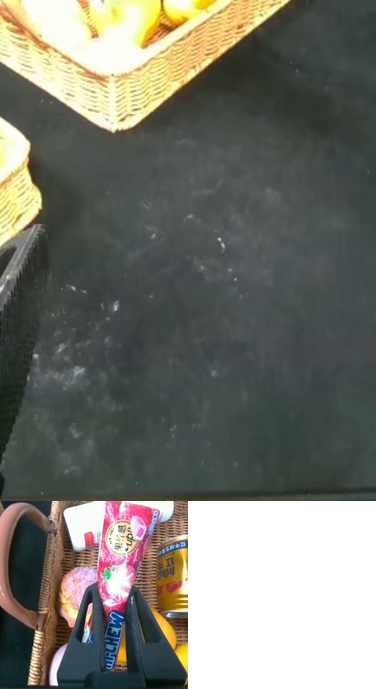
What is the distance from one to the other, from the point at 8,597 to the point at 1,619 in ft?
0.43

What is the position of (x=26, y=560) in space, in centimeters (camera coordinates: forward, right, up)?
(25.9, -10.2, 5.2)

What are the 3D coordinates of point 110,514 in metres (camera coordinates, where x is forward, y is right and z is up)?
(0.094, 0.009, 0.044)

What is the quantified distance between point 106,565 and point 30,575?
181mm

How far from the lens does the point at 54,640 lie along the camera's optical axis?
0.21 m

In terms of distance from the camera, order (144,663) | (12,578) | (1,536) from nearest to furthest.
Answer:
1. (144,663)
2. (1,536)
3. (12,578)

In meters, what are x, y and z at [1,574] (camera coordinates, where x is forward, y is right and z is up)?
(0.124, -0.066, 0.015)

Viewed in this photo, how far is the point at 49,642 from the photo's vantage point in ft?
0.63

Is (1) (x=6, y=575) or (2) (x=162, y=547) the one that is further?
(2) (x=162, y=547)

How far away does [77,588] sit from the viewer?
18.4cm

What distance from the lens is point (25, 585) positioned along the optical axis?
0.25m

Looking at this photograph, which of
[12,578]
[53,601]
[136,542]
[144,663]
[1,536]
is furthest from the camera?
[12,578]

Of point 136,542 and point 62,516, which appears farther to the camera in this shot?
point 62,516

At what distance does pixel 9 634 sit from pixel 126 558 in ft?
0.67

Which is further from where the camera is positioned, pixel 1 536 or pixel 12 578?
pixel 12 578

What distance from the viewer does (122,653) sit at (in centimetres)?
18.4

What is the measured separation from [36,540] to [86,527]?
0.317ft

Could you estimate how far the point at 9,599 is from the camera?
12.8 centimetres

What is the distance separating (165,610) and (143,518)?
5.50 inches

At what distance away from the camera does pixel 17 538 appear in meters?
0.27

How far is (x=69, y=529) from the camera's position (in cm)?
21.4

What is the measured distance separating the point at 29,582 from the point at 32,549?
0.178ft

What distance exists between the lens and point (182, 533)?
27.5 centimetres
